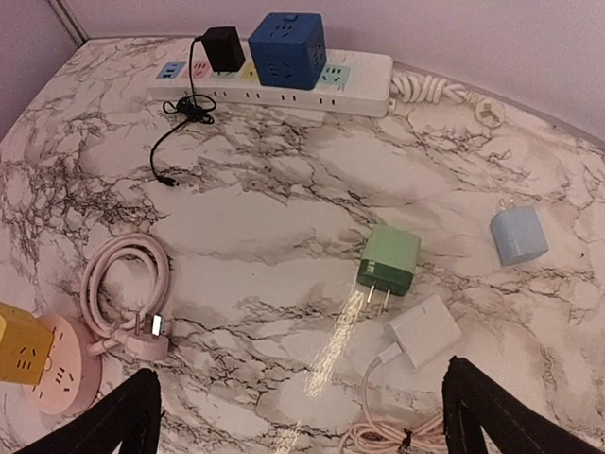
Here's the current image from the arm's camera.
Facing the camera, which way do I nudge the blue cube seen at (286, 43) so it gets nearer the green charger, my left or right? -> Left.
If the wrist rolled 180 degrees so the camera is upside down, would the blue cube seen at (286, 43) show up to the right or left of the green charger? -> Right.
